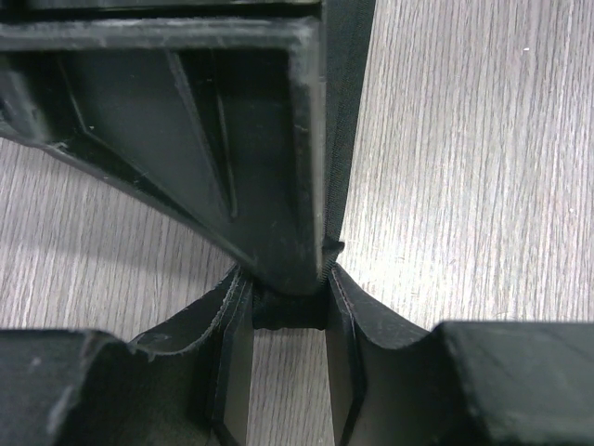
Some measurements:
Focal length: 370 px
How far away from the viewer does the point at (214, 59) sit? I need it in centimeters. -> 7.0 cm
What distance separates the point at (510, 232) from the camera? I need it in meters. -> 0.158 m
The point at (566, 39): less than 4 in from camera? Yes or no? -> No
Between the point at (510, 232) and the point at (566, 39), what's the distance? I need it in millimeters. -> 95 mm
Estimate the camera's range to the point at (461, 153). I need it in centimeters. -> 16.0 cm
